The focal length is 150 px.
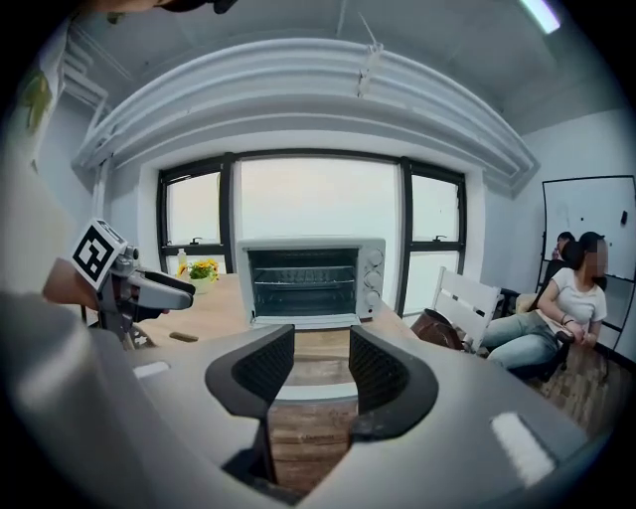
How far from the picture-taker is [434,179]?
4.265 ft

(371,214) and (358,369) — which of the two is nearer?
(358,369)

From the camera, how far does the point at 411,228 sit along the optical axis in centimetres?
130.7

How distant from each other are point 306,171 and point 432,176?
131.2cm

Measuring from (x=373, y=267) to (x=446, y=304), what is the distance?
0.575m

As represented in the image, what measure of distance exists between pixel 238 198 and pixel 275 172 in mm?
420

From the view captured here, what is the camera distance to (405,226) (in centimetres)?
130.3

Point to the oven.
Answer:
(311, 282)

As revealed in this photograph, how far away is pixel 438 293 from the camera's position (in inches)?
27.14

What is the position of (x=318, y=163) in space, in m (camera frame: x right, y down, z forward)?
(-0.028, -0.799, 1.241)

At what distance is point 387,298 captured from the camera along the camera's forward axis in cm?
146.9

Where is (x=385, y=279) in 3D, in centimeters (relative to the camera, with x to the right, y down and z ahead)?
(64.2, 28.5, 143.6)

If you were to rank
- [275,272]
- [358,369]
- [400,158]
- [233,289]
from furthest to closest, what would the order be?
[400,158]
[233,289]
[275,272]
[358,369]

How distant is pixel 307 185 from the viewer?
1.266 meters

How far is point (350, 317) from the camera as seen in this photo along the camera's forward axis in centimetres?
43.6

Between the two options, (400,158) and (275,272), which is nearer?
(275,272)

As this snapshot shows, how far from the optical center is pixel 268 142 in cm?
103.1

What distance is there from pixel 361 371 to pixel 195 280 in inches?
33.02
